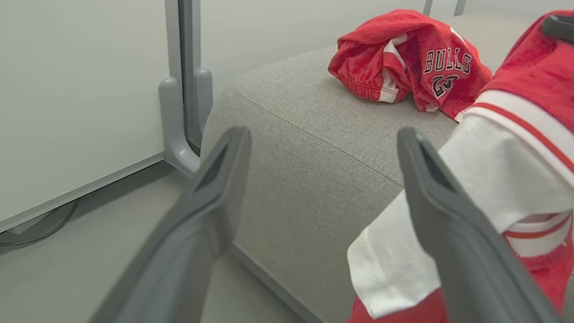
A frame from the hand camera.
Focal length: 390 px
**Tell me the distance between the camera and the point at (489, 1). [mm]**
Around 1231mm

**Tell me the distance between the camera and the point at (241, 245). [mm]**
Around 572mm

**Tell me the distance between the camera and the point at (301, 74). [mm]**
Around 523mm

**Tell me the distance between the camera and the point at (17, 151). [mm]**
Around 621mm

**Tell me the distance between the camera and the point at (96, 92). [mm]**
Around 665mm

**Tell me the distance between the camera and the point at (376, 170). [mm]**
Around 383mm

**Estimate depth: the point at (295, 208). [mm]**
Around 449mm

**Determine the distance from the point at (376, 170) to the point at (241, 245). [mm]**
Around 265mm

